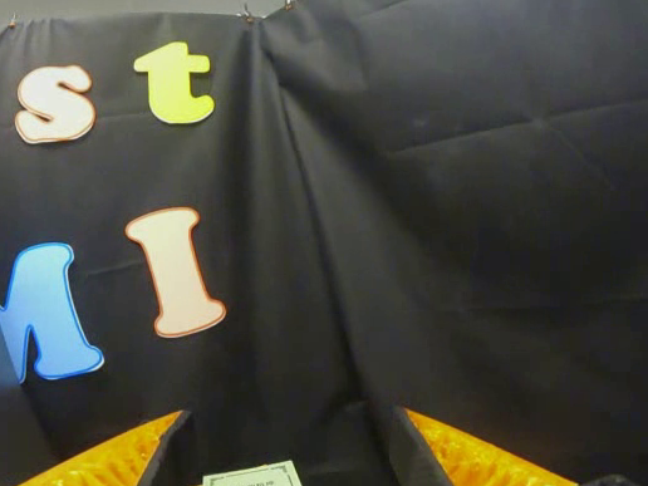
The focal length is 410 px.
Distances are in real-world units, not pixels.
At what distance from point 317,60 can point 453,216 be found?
533mm

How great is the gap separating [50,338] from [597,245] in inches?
39.11

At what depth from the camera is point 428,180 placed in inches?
29.04

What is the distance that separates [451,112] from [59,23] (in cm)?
98.7

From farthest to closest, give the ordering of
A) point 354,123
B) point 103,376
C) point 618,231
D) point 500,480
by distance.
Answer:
point 354,123, point 103,376, point 618,231, point 500,480

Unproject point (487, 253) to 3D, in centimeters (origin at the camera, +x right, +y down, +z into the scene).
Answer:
(29.8, 1.9, 68.8)

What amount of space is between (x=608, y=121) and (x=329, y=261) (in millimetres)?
626

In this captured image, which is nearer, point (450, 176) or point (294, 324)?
point (450, 176)

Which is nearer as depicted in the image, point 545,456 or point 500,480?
point 500,480

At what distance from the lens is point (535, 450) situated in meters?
0.63

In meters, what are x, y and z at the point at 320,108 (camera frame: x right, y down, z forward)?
(-0.003, -0.351, 0.882)

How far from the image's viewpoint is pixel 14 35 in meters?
0.64

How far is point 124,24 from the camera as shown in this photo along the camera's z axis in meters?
0.83

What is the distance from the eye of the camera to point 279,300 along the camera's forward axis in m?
0.88

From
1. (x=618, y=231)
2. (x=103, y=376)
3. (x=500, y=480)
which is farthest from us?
(x=103, y=376)

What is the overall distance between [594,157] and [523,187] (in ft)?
0.47

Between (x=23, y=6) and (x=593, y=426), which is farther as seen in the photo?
(x=23, y=6)

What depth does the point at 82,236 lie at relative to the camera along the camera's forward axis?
695 mm

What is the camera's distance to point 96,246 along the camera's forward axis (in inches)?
27.92

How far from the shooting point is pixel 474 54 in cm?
64.3

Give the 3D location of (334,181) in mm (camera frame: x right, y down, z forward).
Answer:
(24, -149, 851)

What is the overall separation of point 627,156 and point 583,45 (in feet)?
0.74

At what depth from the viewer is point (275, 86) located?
963mm
